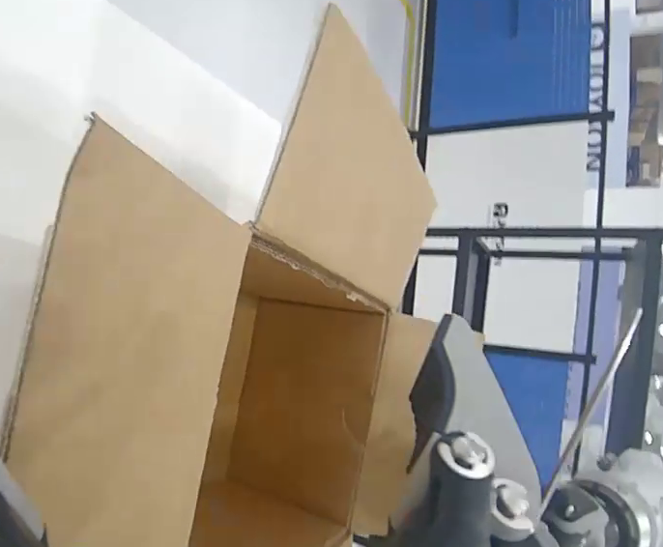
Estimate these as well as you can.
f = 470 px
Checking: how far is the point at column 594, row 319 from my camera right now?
Estimated at 2.92 m.
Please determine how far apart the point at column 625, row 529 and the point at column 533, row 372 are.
Looks like 2.75 m.
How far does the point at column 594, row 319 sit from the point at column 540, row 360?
Just about 0.36 m.
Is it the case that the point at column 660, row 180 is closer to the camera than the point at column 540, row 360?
no
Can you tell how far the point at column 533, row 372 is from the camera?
Estimated at 2.96 m.
